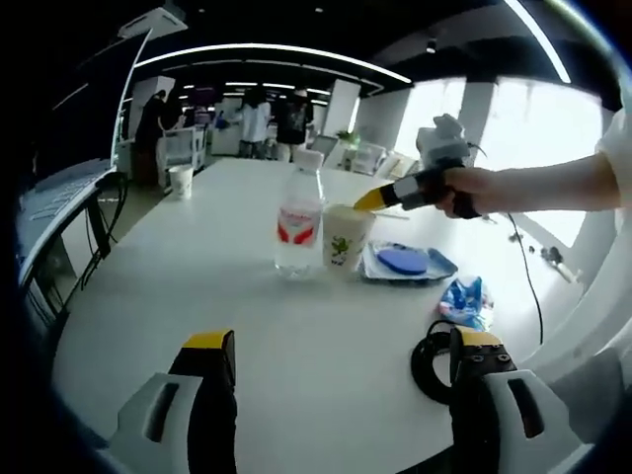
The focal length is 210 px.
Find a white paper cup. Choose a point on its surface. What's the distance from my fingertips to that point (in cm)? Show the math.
Where the fingertips would meet: at (331, 324), depth ≈ 12.4 cm
White paper cup: at (348, 226), depth ≈ 26.2 cm
Ahead = object depth - fingertip depth = 26.2 - 12.4 = 13.8 cm
Right of the fingertips ≈ 1.8 cm
Down from the fingertips ≈ -7.2 cm
Distance = √(ahead² + right² + down²) = √(13.8² + 1.8² + (-7.2)²) = 15.7 cm
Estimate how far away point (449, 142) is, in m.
0.225
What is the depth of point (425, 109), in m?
3.177
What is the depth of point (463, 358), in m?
0.070
